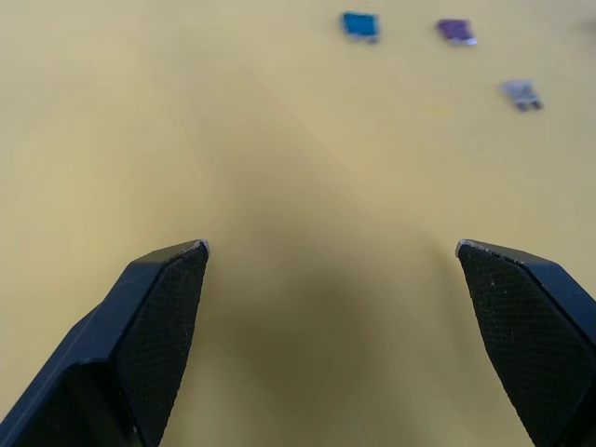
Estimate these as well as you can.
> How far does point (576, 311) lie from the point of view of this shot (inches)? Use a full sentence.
The camera is separated from point (576, 311) by 2.4 inches.
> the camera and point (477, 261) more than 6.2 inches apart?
nope
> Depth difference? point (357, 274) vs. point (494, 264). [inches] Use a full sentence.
Depth-wise, point (357, 274) exceeds point (494, 264) by 1.3 inches.
